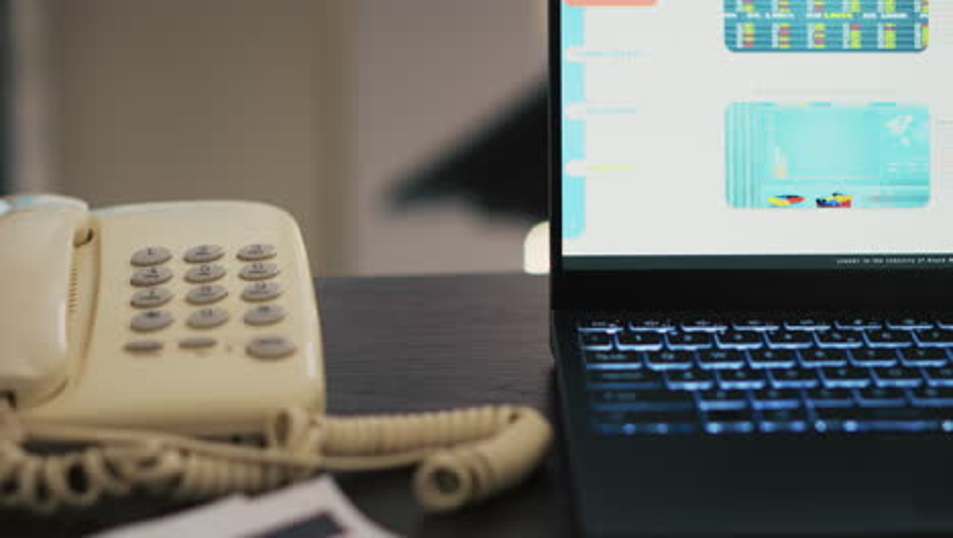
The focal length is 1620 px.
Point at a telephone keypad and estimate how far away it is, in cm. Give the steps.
Pixel: (208, 298)
Edges: (135, 292), (286, 310)
Span in the image = √((286 - 135)² + (310 - 292)²) = 152 px
Real span ≈ 6.3 cm
Depth = focal length · real span / span in the image = 1620 · 6.3 / 152 = 67.1 cm
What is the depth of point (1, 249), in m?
0.664
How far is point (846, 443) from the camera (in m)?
0.591
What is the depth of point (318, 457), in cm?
59.0
